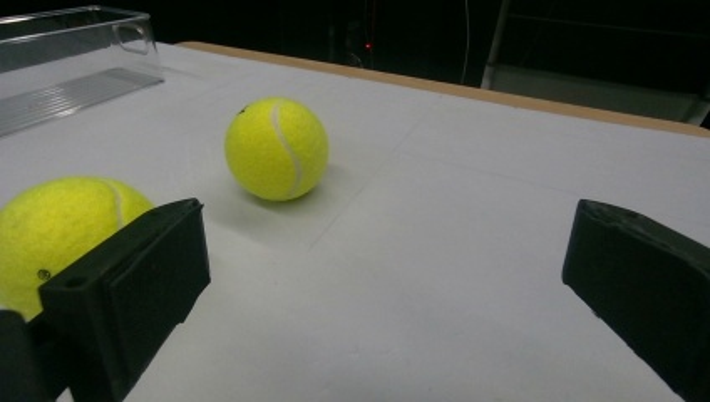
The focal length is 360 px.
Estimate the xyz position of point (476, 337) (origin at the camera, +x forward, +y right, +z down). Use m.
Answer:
(0.167, 0.057, 0.062)

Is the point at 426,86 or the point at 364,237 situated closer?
the point at 364,237

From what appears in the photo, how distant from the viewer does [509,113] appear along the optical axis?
370 mm

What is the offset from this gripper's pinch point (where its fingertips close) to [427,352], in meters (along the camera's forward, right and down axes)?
(0.048, 0.024, 0.059)

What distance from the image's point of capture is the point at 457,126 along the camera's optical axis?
13.64 inches

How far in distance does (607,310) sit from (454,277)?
12.1 cm

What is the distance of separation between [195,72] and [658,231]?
0.499 metres

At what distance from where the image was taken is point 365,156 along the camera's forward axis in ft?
0.977

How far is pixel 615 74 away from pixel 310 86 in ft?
4.459

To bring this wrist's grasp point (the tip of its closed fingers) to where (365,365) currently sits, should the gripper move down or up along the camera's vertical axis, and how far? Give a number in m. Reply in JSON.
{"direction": "down", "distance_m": 0.062}

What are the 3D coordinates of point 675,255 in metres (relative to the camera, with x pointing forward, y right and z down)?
(0.063, 0.056, 0.009)

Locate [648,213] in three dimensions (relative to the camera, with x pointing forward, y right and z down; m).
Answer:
(0.242, 0.198, 0.008)

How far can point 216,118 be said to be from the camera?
0.352 m

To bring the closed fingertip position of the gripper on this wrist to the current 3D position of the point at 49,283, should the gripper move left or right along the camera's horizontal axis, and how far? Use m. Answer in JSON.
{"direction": "left", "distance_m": 0.056}

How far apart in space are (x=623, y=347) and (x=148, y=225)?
19.8 cm

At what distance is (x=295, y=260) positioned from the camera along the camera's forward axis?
20.4 cm

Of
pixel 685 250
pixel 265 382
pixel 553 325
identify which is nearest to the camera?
pixel 685 250

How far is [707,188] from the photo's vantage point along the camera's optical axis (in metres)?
0.268

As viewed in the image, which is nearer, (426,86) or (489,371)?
(489,371)

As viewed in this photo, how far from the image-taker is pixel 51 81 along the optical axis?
1.106 feet

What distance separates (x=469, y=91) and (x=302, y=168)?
32.8cm

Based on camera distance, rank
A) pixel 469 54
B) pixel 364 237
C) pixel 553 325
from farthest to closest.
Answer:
pixel 469 54, pixel 364 237, pixel 553 325

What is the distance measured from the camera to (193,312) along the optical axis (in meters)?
0.175

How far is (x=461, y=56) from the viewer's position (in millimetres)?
1512

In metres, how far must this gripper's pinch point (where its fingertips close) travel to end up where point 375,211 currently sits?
0.128

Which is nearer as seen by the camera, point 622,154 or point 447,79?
point 622,154

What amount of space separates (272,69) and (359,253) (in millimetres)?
355
